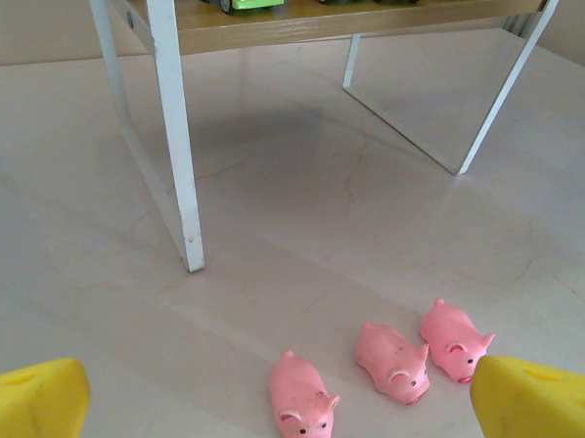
Suppose a lens blur is added that grows stronger with distance from the camera. Which of the pink pig toy @ [303, 405] or the white shelf leg @ [474, 144] would be more blurred?
(A) the white shelf leg
(B) the pink pig toy
A
Making a collage where they overlap and the real depth order is kept, which of the white shelf leg @ [474, 144] or the pink pig toy @ [303, 405] goes behind?
(A) the pink pig toy
(B) the white shelf leg
B
Someone named the side of the white shelf leg @ [474, 144] that the pink pig toy @ [303, 405] is on and got it right. Which side did they name, right or left?
(A) left
(B) right
A
If the photo were read like a map with north at the top, which of the white shelf leg @ [474, 144] or the pink pig toy @ [303, 405] would be further north?
(A) the pink pig toy
(B) the white shelf leg
B
Listing the white shelf leg @ [474, 144] and the pink pig toy @ [303, 405] by position from left to right, someone accidentally reversed the order. Which ended up first, the white shelf leg @ [474, 144] or the pink pig toy @ [303, 405]?
(A) the pink pig toy
(B) the white shelf leg
B
Sliding a ruler held flat across the picture from its top edge downward, which of the white shelf leg @ [474, 144] or the pink pig toy @ [303, 405] does the ruler reach first?
(A) the white shelf leg
(B) the pink pig toy
A
